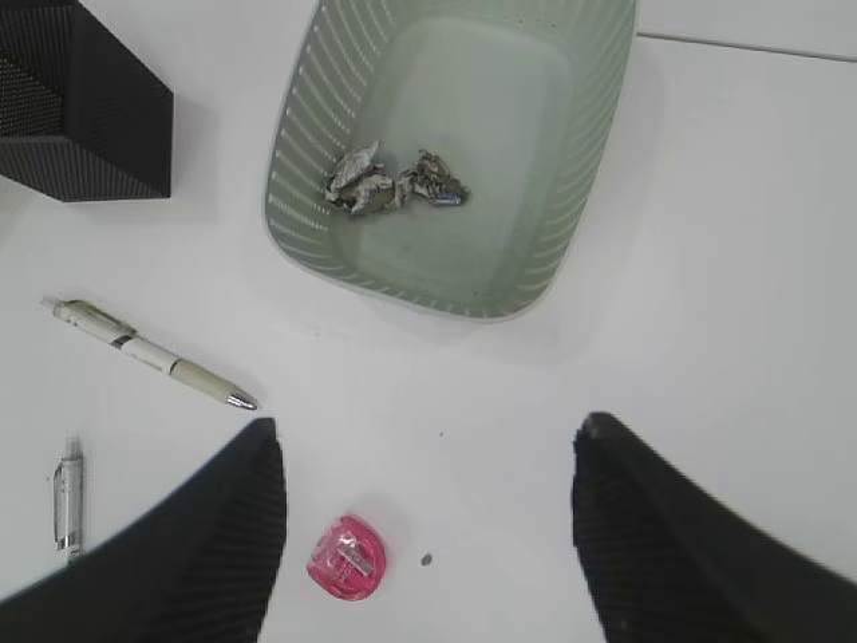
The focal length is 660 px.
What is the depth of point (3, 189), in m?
0.43
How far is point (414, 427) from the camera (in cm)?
39.0
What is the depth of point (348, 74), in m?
0.39
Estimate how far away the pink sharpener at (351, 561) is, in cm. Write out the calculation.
True size ≈ 4.1 cm
Endpoints: (324, 534), (377, 587)
Apparent size = sqrt((377 - 324)^2 + (587 - 534)^2) = 75 px
Distance = focal length * true size / apparent size = 660 * 4.1 / 75 = 36.1 cm
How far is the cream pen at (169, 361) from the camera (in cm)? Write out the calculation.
True size ≈ 14.5 cm
Endpoints: (53, 300), (257, 407)
Apparent size = sqrt((257 - 53)^2 + (407 - 300)^2) = 230 px
Distance = focal length * true size / apparent size = 660 * 14.5 / 230 = 41.6 cm
